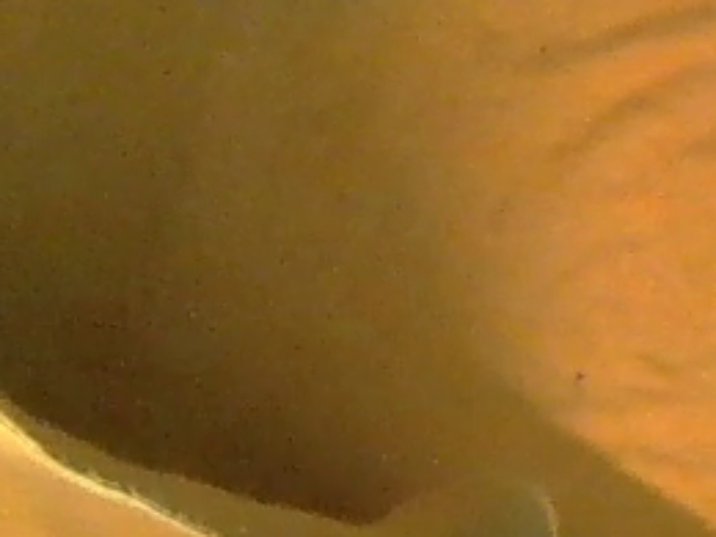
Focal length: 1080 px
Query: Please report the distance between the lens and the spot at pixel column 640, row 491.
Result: about 285 millimeters
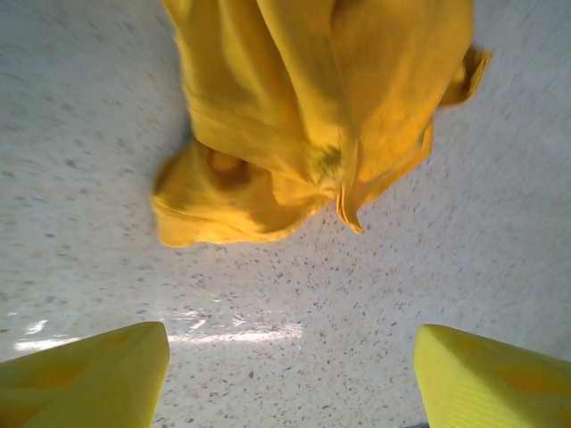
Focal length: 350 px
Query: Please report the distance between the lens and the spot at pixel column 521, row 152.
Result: about 322 millimeters
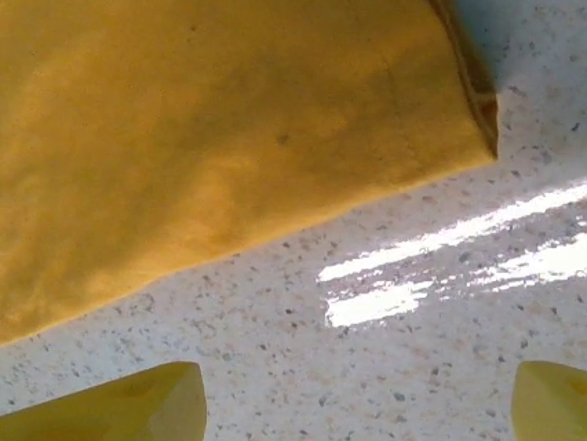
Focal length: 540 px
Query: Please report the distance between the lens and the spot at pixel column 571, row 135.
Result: about 109 millimeters
